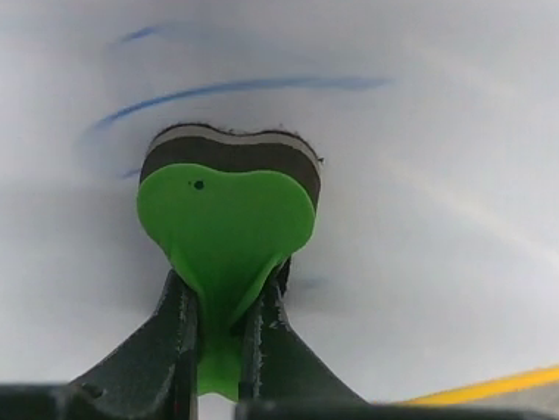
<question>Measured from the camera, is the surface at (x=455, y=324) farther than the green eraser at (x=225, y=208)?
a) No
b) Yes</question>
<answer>b</answer>
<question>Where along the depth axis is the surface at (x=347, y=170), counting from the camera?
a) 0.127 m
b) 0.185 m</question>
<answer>a</answer>
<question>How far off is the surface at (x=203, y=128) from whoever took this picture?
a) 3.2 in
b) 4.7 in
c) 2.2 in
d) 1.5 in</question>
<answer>b</answer>
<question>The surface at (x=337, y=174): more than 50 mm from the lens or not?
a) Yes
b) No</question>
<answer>a</answer>
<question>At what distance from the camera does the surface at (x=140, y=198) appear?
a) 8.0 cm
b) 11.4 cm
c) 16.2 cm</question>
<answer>b</answer>
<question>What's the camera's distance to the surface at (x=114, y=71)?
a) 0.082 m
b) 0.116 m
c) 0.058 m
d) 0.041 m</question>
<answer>b</answer>
